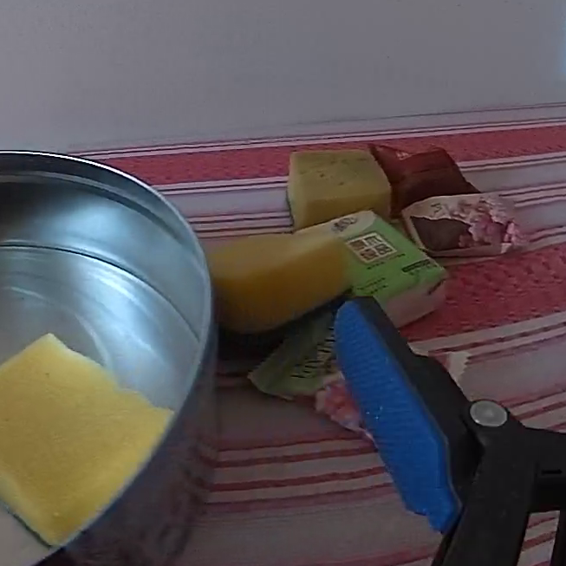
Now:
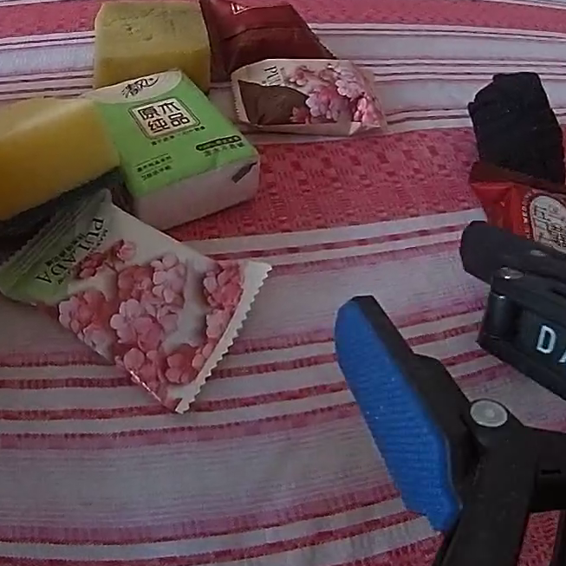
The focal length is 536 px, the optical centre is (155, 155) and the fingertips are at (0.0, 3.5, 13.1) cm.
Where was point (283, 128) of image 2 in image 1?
[452, 252]
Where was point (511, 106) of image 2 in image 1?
out of view
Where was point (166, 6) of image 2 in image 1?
[344, 154]
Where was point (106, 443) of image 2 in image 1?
[359, 496]
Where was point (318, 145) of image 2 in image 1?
[478, 264]
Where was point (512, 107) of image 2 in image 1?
out of view
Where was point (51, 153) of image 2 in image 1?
[311, 276]
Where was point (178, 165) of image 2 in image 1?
[392, 284]
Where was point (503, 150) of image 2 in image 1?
out of view
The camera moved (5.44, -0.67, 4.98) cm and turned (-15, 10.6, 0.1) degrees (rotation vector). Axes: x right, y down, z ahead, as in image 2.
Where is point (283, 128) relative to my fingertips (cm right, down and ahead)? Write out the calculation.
Same point in image 1: (452, 252)
Lens distortion: too large to triangulate
Depth by eye ≈ 23.4 cm
Right of the camera = (x − centre x) × depth ÷ focal length = (283 − 155) × 23.4 ÷ 536 = 5.6 cm
Down from the camera = (y − centre y) × depth ÷ focal length = (128 − 155) × 23.4 ÷ 536 = -1.2 cm
Offset = (right, down, depth) − fingertips = (5.6, -1.2, 23.4) − (0.0, 3.5, 13.1) = (5.6, -4.7, 10.3) cm
Would closing now pinch that exact spot? no
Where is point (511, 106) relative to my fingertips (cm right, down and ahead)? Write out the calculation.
Same point in image 1: out of view, so can't triangulate
Depth by eye ≈ 19.5 cm
Right of the camera ≈ 15.5 cm
Down from the camera ≈ -2.2 cm
Offset = (right, down, depth) − fingertips = (15.5, -2.2, 19.5) − (0.0, 3.5, 13.1) = (15.5, -5.7, 6.4) cm
Would closing now pinch that exact spot? no
